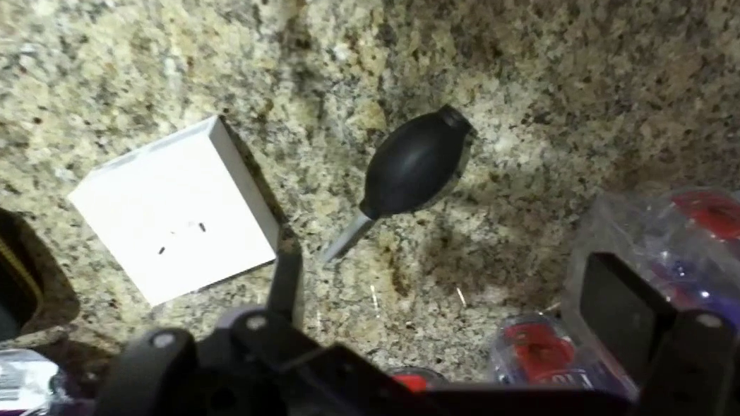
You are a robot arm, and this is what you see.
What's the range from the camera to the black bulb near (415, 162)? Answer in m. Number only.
0.339
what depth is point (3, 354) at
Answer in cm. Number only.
39.8
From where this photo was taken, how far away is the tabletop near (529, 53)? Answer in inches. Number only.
14.4
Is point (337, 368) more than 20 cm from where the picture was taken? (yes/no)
No.
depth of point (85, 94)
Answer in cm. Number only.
34.1
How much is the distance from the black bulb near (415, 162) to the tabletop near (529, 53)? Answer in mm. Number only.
115
